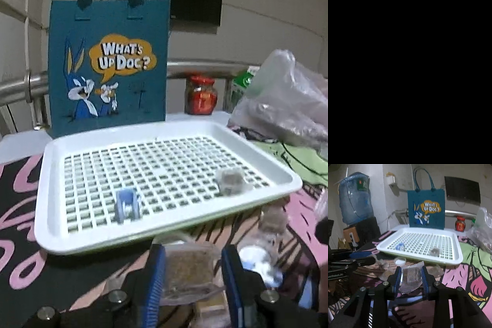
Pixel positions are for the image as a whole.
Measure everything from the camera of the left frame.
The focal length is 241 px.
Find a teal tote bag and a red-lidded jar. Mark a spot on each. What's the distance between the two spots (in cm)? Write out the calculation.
Teal tote bag: at (108, 68), depth ≈ 43.8 cm
Red-lidded jar: at (200, 93), depth ≈ 59.4 cm
Offset in the image plane ≈ 19.7 cm
Depth offset = 59.4 − 43.8 = 15.6 cm
Distance = √(offset in the image plane² + depth offset²) = √(19.7² + 15.6²) = 25.1 cm
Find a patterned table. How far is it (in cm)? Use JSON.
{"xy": [0, 237], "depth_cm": 20.8}
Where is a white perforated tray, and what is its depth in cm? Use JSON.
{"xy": [52, 190], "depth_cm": 25.0}
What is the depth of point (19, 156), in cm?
37.1
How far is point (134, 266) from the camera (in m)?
0.211
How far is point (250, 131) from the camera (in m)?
0.537
